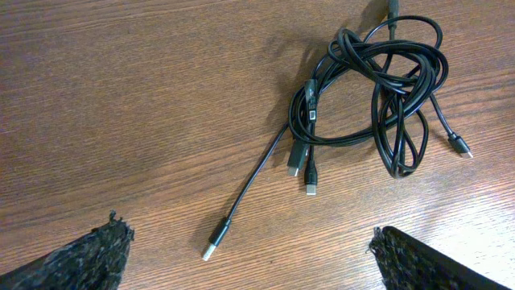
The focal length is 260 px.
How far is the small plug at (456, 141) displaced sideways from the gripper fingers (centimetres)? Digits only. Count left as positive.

-17.4

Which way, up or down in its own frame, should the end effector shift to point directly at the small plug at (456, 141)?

down

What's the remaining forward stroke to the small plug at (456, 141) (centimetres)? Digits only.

13.4

